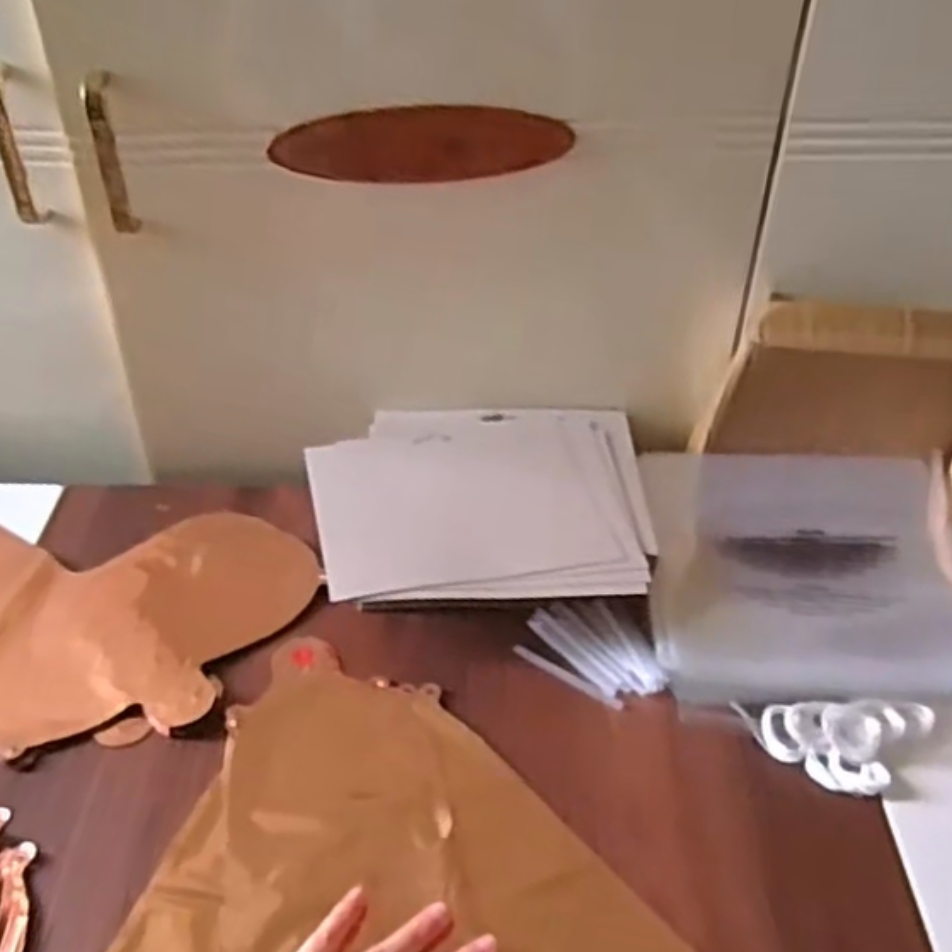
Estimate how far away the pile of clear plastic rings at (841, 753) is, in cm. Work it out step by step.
Edges: (747, 722), (935, 722)
True size ≈ 11.2 cm
Size in pixels = 935 - 747 = 188 px
Focal length ≈ 1010 px
Distance = focal length * true size / size in pixels = 1010 * 11.2 / 188 = 60.2 cm
